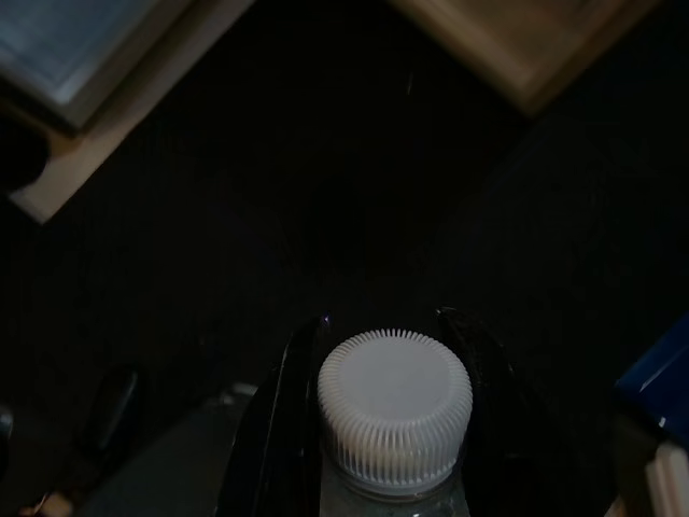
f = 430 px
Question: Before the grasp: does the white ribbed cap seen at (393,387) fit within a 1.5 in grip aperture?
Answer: yes

